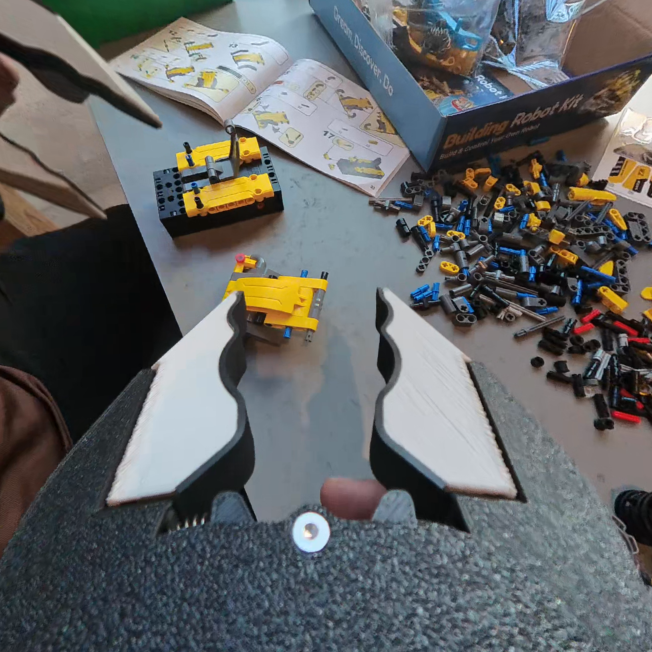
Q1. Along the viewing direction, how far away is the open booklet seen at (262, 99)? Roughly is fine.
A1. 34 centimetres

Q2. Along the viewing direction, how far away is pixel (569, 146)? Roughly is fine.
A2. 34 centimetres

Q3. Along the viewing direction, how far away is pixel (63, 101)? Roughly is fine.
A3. 137 centimetres

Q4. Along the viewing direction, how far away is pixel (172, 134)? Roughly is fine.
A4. 34 centimetres

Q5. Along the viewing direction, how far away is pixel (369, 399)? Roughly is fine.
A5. 23 centimetres

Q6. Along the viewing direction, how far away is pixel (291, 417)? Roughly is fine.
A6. 23 centimetres

